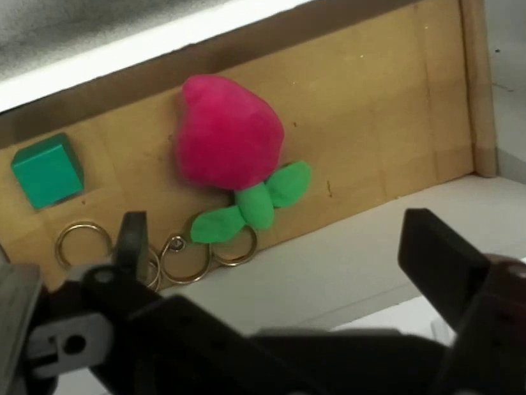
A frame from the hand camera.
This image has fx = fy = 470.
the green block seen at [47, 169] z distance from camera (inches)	10.6
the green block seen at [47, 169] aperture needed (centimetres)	3.5
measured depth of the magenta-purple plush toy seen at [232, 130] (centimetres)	27.1
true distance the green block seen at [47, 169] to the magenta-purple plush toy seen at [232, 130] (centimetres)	10.8
